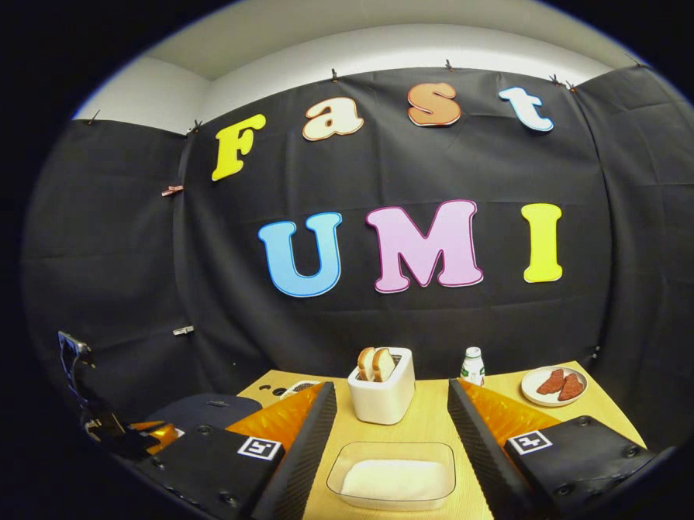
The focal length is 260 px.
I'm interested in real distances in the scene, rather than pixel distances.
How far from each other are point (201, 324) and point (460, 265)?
104.8 cm

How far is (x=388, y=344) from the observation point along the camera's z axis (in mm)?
821

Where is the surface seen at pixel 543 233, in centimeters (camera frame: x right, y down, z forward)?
(67.5, -11.9, 66.6)

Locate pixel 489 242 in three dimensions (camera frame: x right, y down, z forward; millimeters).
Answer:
(468, -71, 725)

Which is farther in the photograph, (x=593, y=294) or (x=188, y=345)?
(x=188, y=345)

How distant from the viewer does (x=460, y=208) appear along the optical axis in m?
0.75

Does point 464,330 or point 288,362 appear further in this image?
point 288,362

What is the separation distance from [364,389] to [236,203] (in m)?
0.88

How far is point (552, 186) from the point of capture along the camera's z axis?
2.113ft

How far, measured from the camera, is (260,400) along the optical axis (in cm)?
66.3

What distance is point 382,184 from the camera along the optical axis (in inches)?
31.87

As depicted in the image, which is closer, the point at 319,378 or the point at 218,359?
the point at 319,378

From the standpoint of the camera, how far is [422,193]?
779 mm

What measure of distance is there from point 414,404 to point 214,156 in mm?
1358

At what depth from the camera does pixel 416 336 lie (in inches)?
31.35

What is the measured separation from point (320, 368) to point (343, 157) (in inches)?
35.36

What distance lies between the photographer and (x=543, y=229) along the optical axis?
26.14 inches

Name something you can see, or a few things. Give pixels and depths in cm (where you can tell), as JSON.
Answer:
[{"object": "toaster", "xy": [380, 392], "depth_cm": 48.9}, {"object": "rice box", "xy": [392, 477]}, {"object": "cooker", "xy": [204, 411]}]
